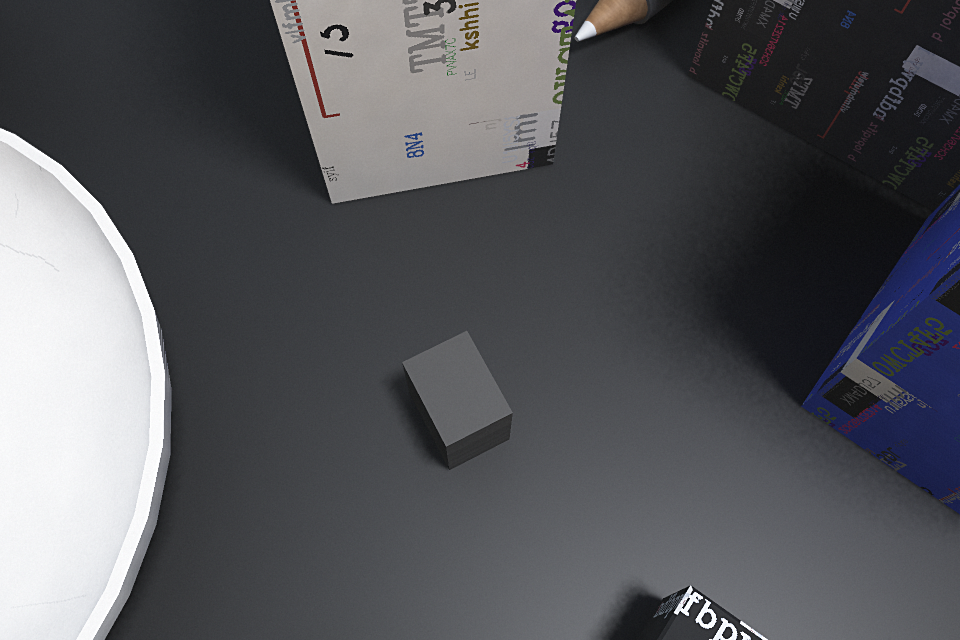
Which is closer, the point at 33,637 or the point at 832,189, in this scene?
the point at 33,637

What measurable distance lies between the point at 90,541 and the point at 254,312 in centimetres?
7.6

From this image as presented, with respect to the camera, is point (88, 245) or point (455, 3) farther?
point (88, 245)

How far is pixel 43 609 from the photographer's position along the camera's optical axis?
22.4 centimetres

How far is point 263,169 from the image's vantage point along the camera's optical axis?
284mm

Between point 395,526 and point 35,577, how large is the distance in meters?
0.092

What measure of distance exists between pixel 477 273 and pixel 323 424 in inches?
2.47

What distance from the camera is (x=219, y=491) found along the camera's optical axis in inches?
9.70

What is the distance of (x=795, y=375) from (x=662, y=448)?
45 mm

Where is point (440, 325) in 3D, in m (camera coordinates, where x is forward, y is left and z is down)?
(0.264, 0.011, 0.002)

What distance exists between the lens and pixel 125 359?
236 millimetres

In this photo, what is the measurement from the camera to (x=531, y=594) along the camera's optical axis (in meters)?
0.237

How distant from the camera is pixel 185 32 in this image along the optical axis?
303mm

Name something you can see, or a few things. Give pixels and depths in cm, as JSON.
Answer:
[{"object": "block", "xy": [458, 399], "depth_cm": 22.8}]

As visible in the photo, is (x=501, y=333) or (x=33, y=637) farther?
(x=501, y=333)

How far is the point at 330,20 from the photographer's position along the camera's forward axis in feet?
0.673

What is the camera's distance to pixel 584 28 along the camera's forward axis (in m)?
0.290

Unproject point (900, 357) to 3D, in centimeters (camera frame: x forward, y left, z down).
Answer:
(20.5, -9.4, 0.8)
